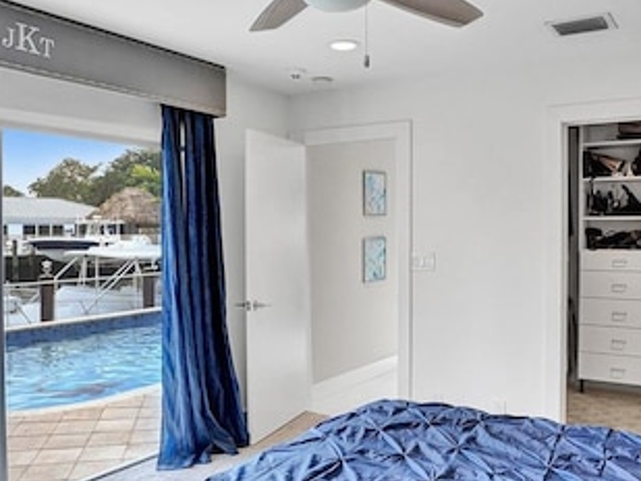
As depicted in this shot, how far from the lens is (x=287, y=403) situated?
4.69 metres

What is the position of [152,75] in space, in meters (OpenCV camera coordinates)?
(-0.94, -0.92, 3.66)

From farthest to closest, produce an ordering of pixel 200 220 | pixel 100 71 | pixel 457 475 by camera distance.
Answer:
1. pixel 200 220
2. pixel 100 71
3. pixel 457 475

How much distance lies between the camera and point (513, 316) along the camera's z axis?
4.06 m

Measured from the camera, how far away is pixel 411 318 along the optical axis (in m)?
4.45

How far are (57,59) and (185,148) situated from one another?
1008mm

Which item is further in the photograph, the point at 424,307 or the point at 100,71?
the point at 424,307

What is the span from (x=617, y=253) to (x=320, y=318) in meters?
2.51

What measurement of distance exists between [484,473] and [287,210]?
295cm

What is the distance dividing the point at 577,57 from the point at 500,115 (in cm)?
56

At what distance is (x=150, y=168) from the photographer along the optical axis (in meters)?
4.03

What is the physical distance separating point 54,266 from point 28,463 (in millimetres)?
1121

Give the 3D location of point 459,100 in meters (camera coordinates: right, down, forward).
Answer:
(0.92, -0.92, 4.25)

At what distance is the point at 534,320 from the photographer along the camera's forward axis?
3.99 meters

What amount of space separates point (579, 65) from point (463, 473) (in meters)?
2.78

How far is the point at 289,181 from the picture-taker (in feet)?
15.5

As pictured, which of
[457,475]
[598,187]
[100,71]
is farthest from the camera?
[598,187]

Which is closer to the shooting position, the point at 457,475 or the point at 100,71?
the point at 457,475

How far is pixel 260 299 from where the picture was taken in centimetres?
443

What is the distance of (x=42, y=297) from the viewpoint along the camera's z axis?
360 centimetres

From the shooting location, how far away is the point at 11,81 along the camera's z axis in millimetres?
3160

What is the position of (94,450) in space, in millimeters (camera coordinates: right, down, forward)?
(-1357, 1266, 3958)

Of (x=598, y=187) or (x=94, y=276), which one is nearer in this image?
(x=94, y=276)
